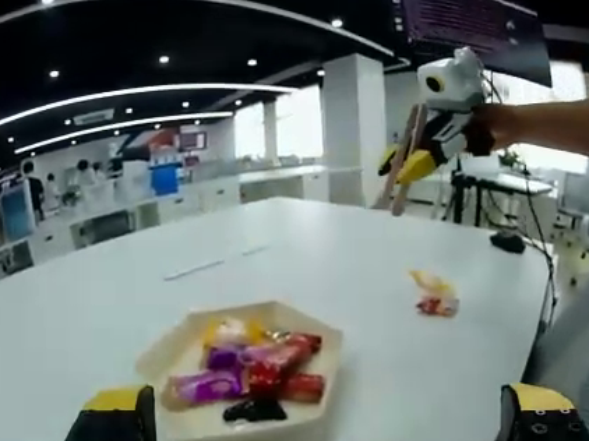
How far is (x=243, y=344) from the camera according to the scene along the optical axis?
0.301m

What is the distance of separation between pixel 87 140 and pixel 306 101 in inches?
197.45

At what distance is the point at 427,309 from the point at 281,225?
0.603 metres

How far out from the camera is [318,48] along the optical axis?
421.5 centimetres

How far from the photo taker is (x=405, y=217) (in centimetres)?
90.8

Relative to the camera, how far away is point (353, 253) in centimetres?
61.2

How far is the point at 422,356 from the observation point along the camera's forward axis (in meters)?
0.271

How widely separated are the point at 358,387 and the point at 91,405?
237mm

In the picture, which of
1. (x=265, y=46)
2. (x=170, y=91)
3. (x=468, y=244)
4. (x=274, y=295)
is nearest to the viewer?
(x=274, y=295)

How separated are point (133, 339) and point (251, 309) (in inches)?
7.14

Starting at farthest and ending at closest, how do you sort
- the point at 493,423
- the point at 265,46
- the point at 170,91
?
the point at 170,91 > the point at 265,46 > the point at 493,423

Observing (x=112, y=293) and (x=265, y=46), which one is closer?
(x=112, y=293)

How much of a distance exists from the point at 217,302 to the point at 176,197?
2.173 m

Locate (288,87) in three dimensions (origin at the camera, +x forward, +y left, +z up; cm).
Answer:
(556.3, 18.0, 271.3)

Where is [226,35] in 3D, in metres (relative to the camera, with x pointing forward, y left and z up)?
(3.493, 1.002, 2.630)

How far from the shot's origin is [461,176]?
0.842 meters

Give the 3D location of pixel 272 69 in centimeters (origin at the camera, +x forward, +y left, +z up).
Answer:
(511.7, 47.0, 291.1)

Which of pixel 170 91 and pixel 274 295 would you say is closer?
pixel 274 295

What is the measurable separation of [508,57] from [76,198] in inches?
109.52

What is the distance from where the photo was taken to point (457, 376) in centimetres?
23.1

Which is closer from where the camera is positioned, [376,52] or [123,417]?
[123,417]

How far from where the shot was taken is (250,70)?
5088 millimetres

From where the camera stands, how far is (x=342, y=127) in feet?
14.317
